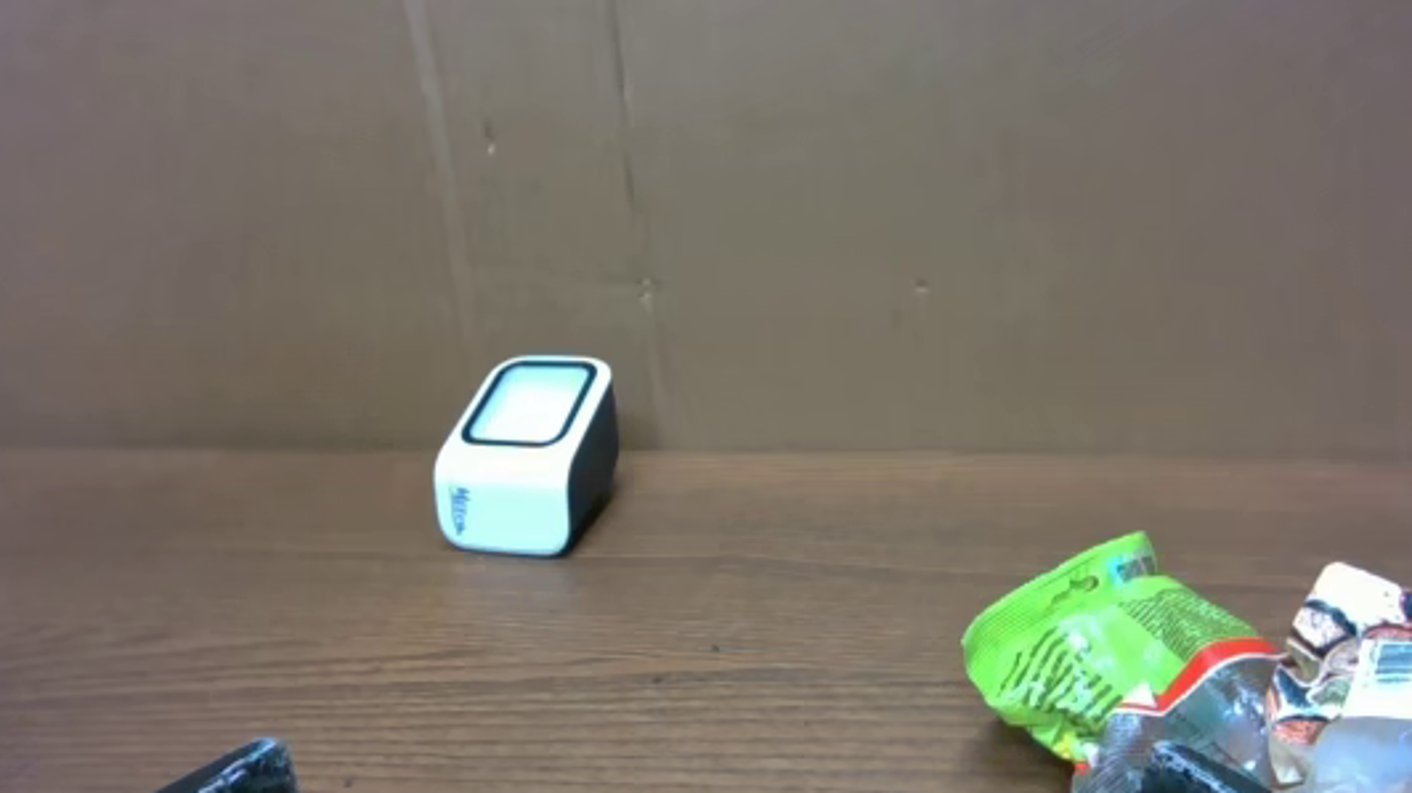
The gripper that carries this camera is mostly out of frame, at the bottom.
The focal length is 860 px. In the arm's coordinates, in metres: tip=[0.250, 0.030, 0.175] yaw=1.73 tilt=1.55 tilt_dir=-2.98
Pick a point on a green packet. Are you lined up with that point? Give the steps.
Green packet: pixel (1094, 635)
Where the gripper would land if lowered vertically: below the image
Error right in the image ~ 0.141 m
Error up in the image ~ 0.210 m
Image right, in the arm's axes = (cos(yaw), sin(yaw)) = (cos(1.73), sin(1.73)) = (-0.159, 0.987)
Image up, in the arm's axes = (-sin(yaw), cos(yaw)) = (-0.987, -0.159)
Move = error right * image right + error up * image up = 0.141 * (-0.159, 0.987) + 0.210 * (-0.987, -0.159) = (-0.230, 0.106) m
New position = tip + move = (0.250, 0.030) + (-0.230, 0.106) = (0.020, 0.136) m
Length of the move = sqrt((-0.230)**2 + 0.106**2) = 0.253 m
Lined up (within 0.02 m)? 0.253 >= 0.02, so no
